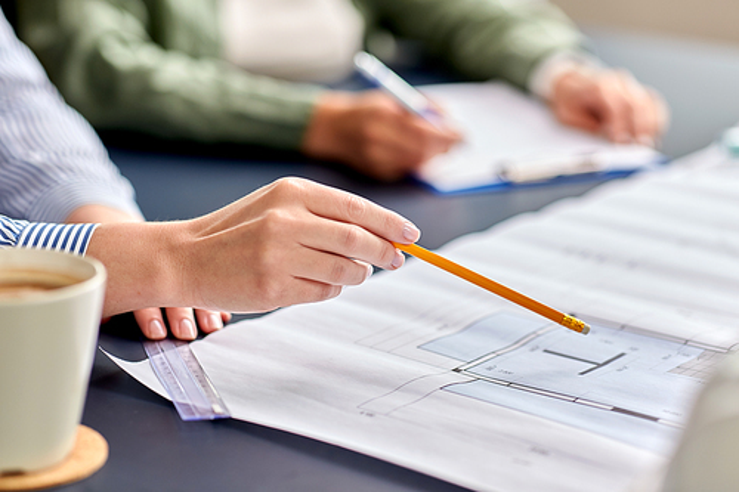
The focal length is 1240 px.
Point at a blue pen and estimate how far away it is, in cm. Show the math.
Pixel: (396, 87)
Endpoints: (355, 55), (444, 126)
Size in pixels = sqrt((444 - 355)^2 + (126 - 55)^2) = 114 px
Physical size ≈ 10.9 cm
Depth = focal length * physical size / size in pixels = 1240 * 10.9 / 114 = 118.6 cm
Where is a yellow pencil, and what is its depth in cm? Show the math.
Pixel: (495, 287)
Endpoints: (393, 243), (588, 331)
Size in pixels = sqrt((588 - 393)^2 + (331 - 243)^2) = 214 px
Physical size ≈ 13.2 cm
Depth = focal length * physical size / size in pixels = 1240 * 13.2 / 214 = 76.5 cm
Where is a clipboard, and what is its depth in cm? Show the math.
Pixel: (520, 144)
Endpoints: (420, 87), (665, 161)
Size in pixels = sqrt((665 - 420)^2 + (161 - 87)^2) = 256 px
Physical size ≈ 24.9 cm
Depth = focal length * physical size / size in pixels = 1240 * 24.9 / 256 = 120.6 cm
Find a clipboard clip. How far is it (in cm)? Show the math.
Pixel: (550, 167)
Endpoints: (498, 173), (605, 163)
Size in pixels = sqrt((605 - 498)^2 + (173 - 163)^2) = 107 px
Physical size ≈ 9.8 cm
Depth = focal length * physical size / size in pixels = 1240 * 9.8 / 107 = 113.6 cm
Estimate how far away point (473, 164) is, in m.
1.16
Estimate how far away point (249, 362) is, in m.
0.77
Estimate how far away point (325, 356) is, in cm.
77.4
